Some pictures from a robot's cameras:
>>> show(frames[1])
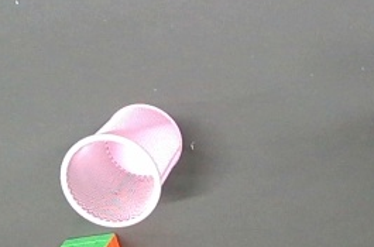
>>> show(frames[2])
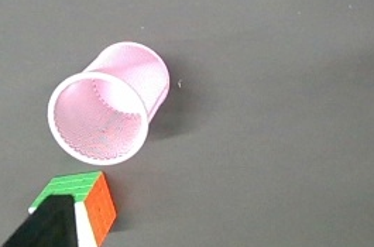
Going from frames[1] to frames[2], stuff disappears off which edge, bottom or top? top
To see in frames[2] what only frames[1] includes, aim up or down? up
